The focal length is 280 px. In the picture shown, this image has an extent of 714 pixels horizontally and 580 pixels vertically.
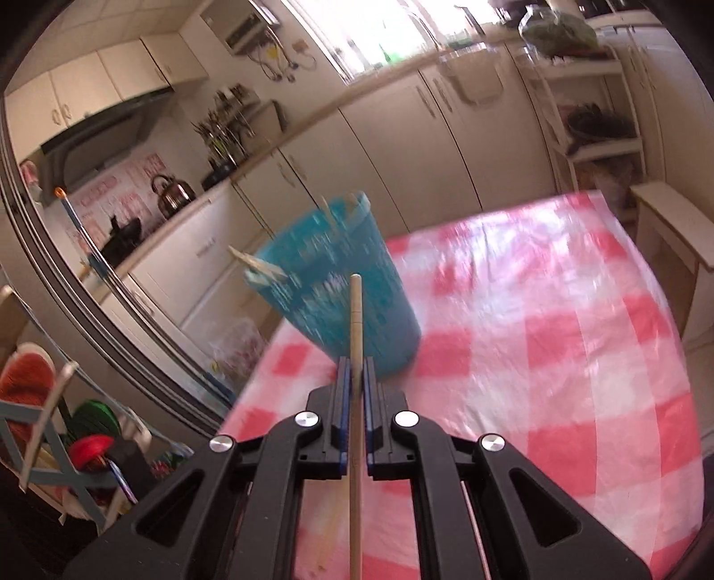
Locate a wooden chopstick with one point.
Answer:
(354, 321)

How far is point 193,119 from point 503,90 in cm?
205.3

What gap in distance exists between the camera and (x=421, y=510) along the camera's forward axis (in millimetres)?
48

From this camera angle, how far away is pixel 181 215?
106.2 cm

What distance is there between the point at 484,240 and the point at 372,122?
893mm

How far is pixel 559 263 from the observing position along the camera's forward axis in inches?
9.79

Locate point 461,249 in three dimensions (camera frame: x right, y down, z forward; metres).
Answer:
(0.149, -0.071, 0.369)

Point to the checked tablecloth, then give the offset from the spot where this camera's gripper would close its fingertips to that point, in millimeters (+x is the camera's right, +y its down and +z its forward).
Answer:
(579, 356), offset (185, 12, 41)

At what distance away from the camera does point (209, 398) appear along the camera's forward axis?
0.740 metres

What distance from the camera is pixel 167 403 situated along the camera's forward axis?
1.629ft

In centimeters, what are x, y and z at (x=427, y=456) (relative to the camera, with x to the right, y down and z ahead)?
(1.9, 4.2, 6.3)

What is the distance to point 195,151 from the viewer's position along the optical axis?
1.636m

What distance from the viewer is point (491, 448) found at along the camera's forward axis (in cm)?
6.3

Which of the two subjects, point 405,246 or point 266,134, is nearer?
point 405,246

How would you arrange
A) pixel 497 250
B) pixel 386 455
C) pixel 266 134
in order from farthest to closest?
pixel 266 134 > pixel 497 250 > pixel 386 455

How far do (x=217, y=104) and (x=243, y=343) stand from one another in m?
1.717

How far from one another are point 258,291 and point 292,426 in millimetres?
160

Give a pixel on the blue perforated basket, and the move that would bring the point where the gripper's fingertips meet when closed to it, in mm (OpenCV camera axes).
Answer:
(338, 290), offset (-15, -43, 77)

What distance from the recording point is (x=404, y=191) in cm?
115.3

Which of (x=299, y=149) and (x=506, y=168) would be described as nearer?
(x=506, y=168)
